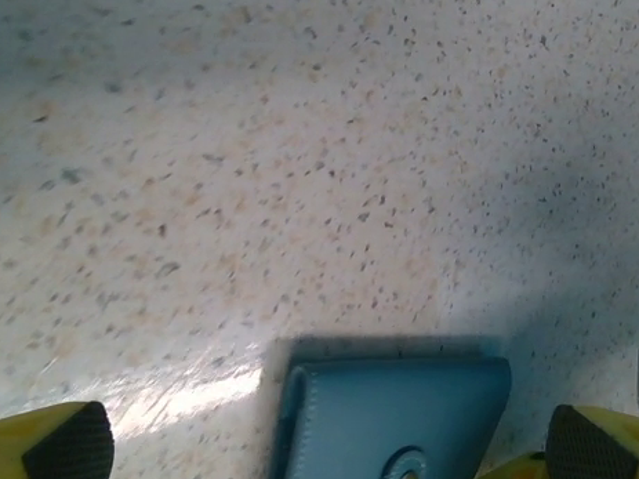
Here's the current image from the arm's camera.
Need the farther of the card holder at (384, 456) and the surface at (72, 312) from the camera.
the card holder at (384, 456)
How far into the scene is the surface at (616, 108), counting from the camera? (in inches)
about 10.0in
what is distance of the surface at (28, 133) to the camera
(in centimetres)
about 13.7cm
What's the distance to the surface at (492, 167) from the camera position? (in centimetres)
about 22.2cm
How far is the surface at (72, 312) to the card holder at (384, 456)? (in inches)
about 4.9in
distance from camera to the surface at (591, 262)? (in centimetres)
about 27.0cm
